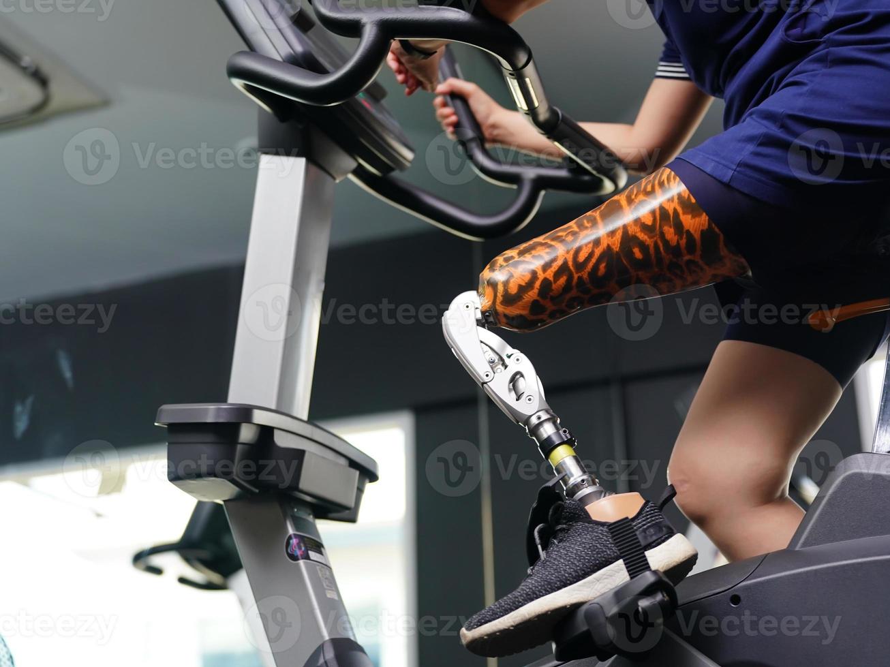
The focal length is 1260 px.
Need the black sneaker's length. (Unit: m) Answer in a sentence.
The true length of the black sneaker, not its pixel size, is 0.24m.
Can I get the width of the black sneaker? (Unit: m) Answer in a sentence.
A grasp on the black sneaker requires a jaw opening of about 0.09m.
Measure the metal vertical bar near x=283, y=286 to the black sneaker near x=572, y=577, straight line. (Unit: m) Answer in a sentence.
As the crow flies, the metal vertical bar near x=283, y=286 to the black sneaker near x=572, y=577 is 0.62m.
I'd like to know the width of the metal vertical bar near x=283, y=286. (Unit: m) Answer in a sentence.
The width of the metal vertical bar near x=283, y=286 is 0.11m.
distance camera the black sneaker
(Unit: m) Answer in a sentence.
The image puts the black sneaker at a depth of 1.30m.
